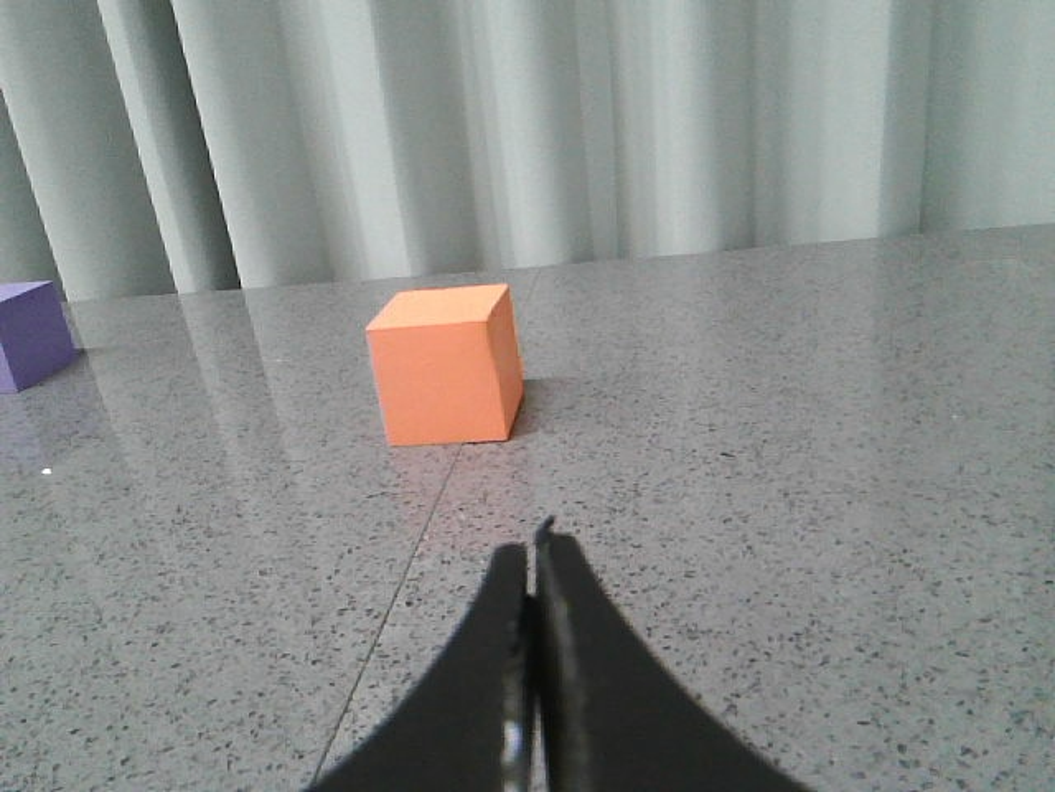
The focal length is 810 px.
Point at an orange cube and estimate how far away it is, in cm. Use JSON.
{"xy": [442, 365], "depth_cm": 38.3}
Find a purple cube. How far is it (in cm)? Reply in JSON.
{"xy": [30, 335], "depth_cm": 54.7}
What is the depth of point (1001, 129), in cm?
65.5
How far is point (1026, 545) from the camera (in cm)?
27.5
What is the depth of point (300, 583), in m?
0.303
